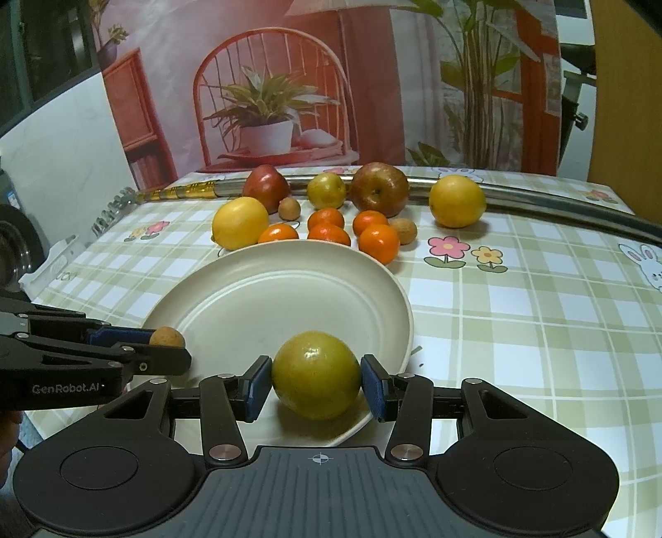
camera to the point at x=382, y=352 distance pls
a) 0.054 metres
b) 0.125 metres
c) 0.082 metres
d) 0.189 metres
d) 0.189 metres
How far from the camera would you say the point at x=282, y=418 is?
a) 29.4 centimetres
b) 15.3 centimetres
b) 15.3 centimetres
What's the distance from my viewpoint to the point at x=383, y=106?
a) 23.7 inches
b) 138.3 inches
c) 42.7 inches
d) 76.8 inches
a) 23.7 inches
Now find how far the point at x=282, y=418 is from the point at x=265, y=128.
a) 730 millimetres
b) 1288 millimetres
a) 730 millimetres
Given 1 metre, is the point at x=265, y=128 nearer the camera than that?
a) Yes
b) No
a) Yes
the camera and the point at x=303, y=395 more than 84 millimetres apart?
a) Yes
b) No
a) Yes
